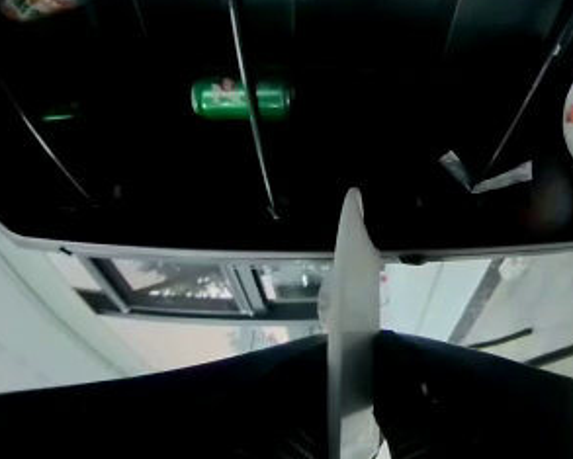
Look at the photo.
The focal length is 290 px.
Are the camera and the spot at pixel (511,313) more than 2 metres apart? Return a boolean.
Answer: False
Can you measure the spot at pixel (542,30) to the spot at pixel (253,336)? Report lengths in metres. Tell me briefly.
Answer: Roughly 1.985 metres.
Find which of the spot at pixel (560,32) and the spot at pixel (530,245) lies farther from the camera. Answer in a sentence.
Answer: The spot at pixel (530,245), it's more distant.
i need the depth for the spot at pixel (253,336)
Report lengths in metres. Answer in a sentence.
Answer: The spot at pixel (253,336) sits about 1.895 metres away.
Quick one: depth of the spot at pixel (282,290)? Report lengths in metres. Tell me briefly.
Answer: Maybe 1.525 metres.
